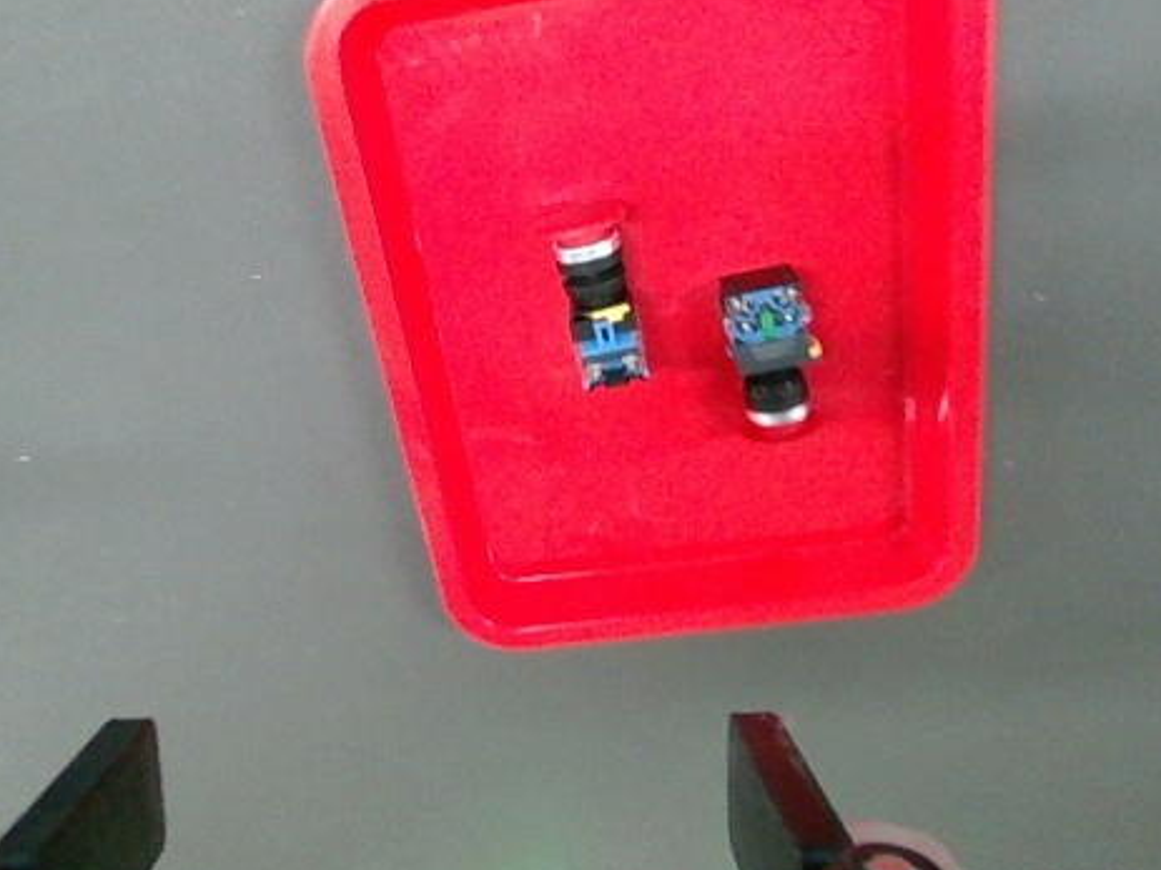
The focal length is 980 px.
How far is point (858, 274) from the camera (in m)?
0.440
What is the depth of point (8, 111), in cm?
42.9
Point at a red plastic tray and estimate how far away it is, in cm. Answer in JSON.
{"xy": [738, 76], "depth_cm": 40.6}
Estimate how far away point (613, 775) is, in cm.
58.3
